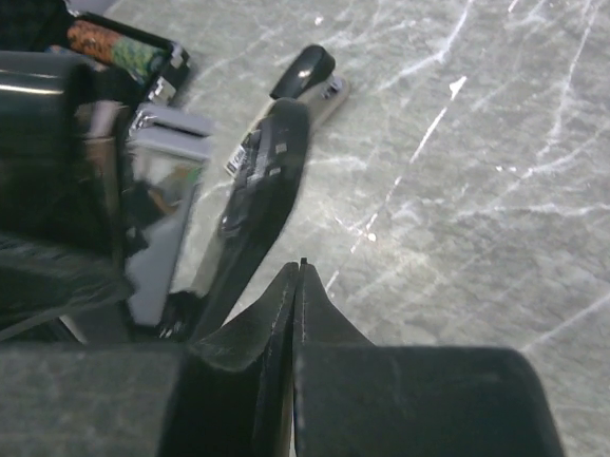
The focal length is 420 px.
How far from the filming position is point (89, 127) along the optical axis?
0.320 ft

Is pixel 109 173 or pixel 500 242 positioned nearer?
pixel 109 173

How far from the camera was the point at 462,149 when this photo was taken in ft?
1.179

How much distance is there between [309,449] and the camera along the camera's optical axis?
2.9 cm

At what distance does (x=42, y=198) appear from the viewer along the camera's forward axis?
4.03 inches

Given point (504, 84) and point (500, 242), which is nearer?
point (500, 242)

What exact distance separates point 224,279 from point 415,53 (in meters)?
0.364

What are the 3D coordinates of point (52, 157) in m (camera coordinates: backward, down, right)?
(-0.093, -0.016, -0.056)

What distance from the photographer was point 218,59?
488 millimetres

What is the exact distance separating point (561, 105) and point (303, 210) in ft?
0.792

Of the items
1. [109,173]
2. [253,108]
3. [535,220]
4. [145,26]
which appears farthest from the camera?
[145,26]

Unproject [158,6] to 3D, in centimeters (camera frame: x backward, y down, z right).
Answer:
(-55.4, -29.9, -19.7)

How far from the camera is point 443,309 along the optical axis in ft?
1.077

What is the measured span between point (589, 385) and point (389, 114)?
27.1 cm

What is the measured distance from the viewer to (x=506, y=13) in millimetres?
381

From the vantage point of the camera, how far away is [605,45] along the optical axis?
0.342 metres

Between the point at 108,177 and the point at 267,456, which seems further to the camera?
the point at 108,177

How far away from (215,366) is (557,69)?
413mm

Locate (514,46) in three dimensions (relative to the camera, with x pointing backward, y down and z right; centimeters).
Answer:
(-37.0, -16.6, 19.2)

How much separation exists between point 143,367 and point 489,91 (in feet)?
1.315

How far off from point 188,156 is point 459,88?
332 millimetres

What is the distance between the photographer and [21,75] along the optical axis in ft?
0.282

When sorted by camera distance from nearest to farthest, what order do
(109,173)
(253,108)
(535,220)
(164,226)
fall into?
(109,173)
(164,226)
(535,220)
(253,108)
